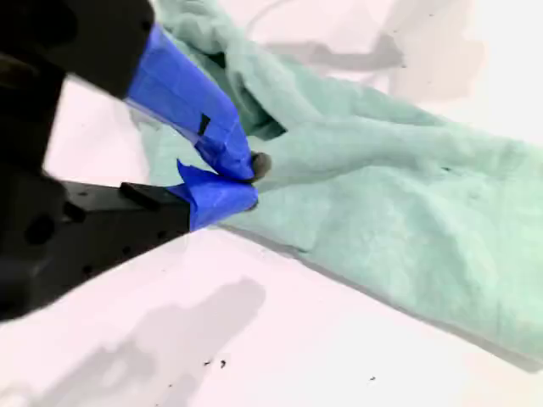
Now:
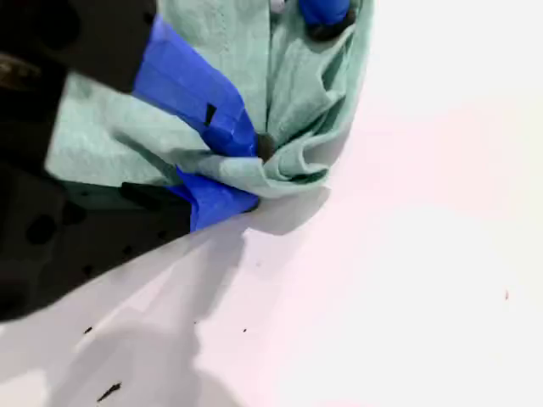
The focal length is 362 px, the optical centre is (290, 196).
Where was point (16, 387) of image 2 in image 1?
[251, 390]
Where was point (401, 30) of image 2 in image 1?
out of view
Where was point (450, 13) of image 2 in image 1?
out of view
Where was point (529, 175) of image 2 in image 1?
out of view
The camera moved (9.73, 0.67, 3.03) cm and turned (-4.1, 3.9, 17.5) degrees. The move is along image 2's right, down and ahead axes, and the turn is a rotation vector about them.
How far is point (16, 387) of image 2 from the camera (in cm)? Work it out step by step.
Same point in image 1: (251, 390)
Lens distortion: too large to triangulate
Depth by eye ≈ 13.5 cm
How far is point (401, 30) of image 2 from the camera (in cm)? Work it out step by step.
Same point in image 1: out of view, so can't triangulate
Depth by eye ≈ 17.6 cm
